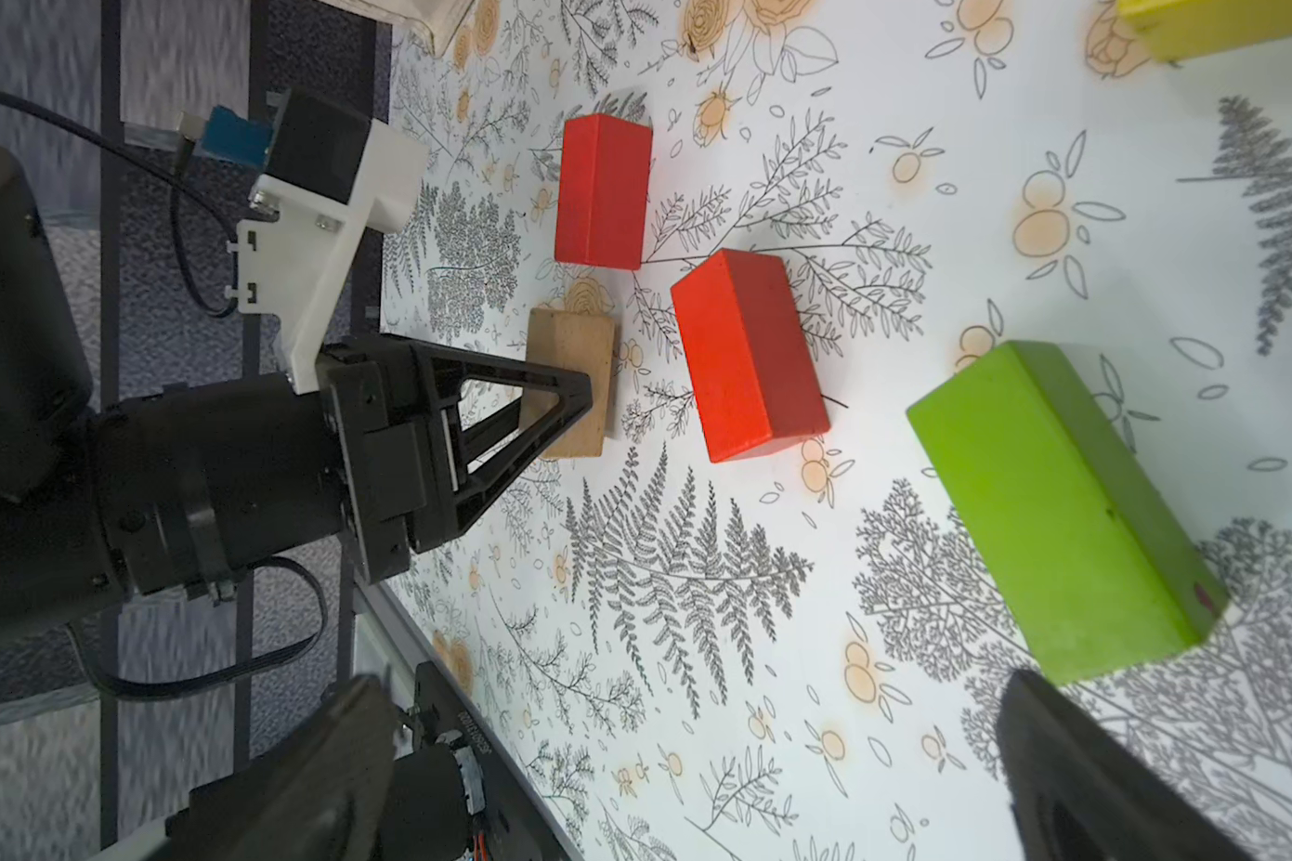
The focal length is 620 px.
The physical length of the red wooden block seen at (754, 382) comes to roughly 6.2 cm.
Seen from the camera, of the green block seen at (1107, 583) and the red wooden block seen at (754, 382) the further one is the red wooden block.
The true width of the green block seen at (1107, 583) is 3.8 cm.
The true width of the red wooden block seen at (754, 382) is 3.9 cm.
